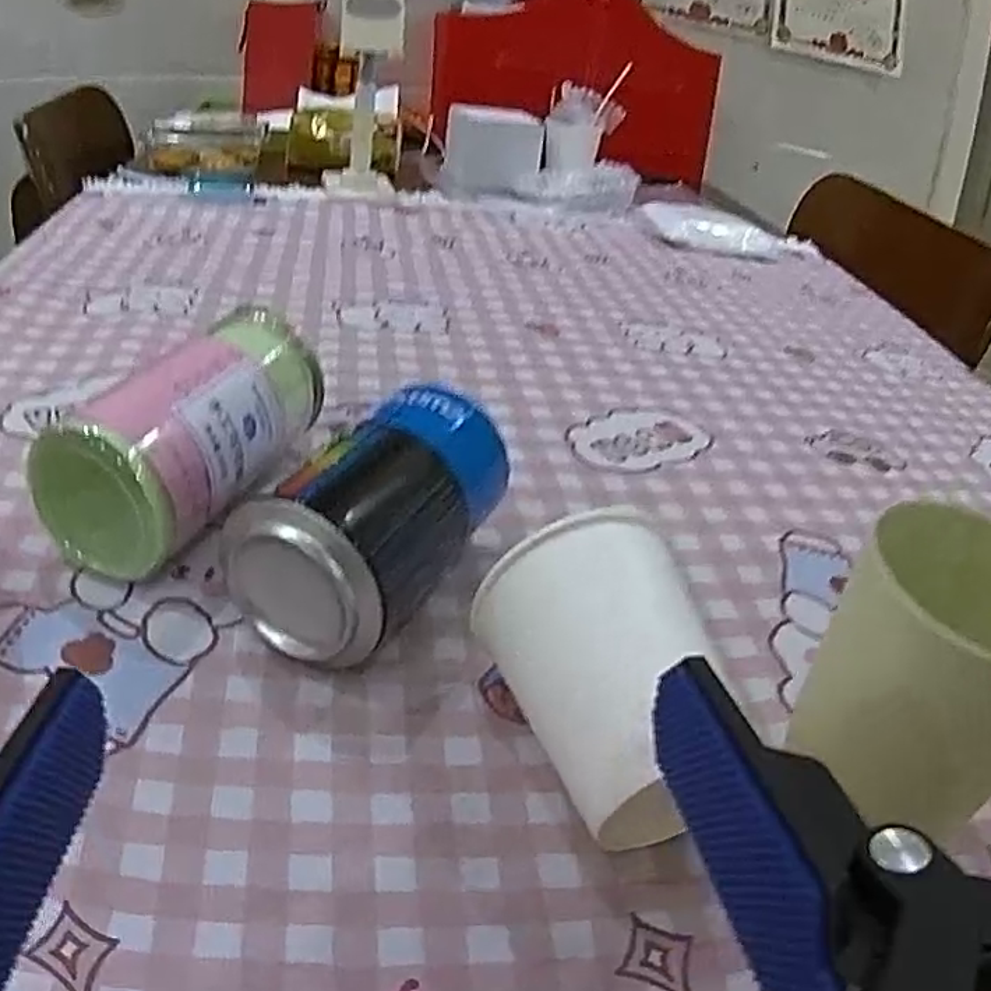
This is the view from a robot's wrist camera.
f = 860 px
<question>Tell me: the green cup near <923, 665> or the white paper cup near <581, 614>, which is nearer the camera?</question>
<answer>The green cup, I think.</answer>
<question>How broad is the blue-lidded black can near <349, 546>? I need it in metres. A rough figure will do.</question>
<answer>0.06 m or so.</answer>
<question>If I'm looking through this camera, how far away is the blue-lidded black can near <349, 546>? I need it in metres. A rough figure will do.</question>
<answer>0.26 m or so.</answer>
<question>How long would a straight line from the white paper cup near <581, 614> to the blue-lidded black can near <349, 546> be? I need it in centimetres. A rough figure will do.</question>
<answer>Best guess: 7 cm.</answer>
